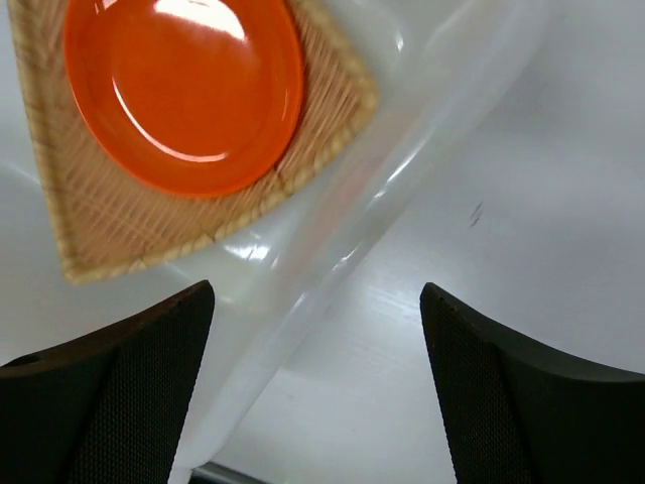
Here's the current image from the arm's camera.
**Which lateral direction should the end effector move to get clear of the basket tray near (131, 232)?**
right

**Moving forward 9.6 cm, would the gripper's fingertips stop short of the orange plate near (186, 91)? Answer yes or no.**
yes

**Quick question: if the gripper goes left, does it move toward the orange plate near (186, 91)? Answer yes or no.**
yes

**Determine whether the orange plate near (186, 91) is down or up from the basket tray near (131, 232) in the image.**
up

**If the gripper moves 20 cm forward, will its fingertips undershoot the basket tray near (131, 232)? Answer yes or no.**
no

